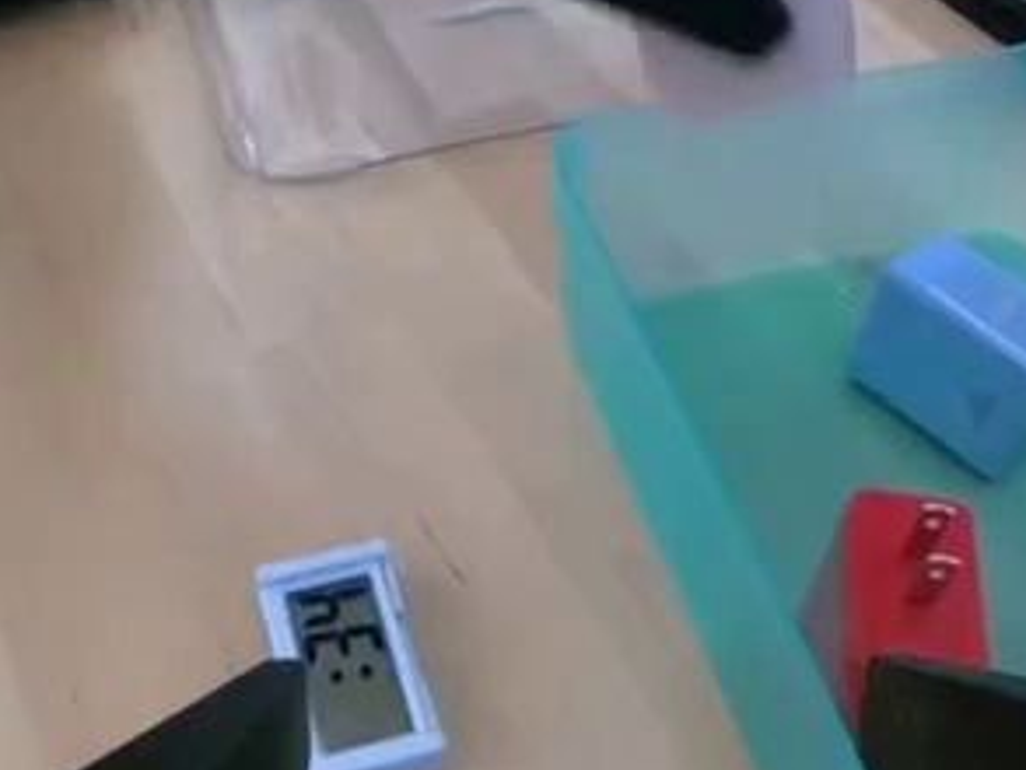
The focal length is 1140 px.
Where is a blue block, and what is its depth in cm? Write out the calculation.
Pixel: (975, 351)
Edge pixels: (915, 425), (1015, 278)
Apparent span = sqrt((1015 - 915)^2 + (425 - 278)^2) = 178 px
Physical span ≈ 4.9 cm
Distance from the camera = focal length * physical span / apparent span = 1140 * 4.9 / 178 = 31.4 cm
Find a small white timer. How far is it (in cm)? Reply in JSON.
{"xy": [330, 593], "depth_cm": 29.3}
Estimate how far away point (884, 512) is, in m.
0.253
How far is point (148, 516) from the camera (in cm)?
32.3
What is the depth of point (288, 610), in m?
0.289
